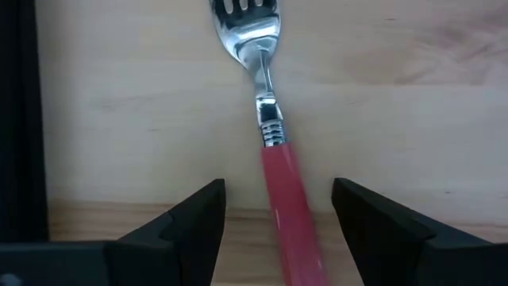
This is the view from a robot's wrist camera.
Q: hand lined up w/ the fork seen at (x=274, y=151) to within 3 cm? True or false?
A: true
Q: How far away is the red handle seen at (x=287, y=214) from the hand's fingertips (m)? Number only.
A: 0.011
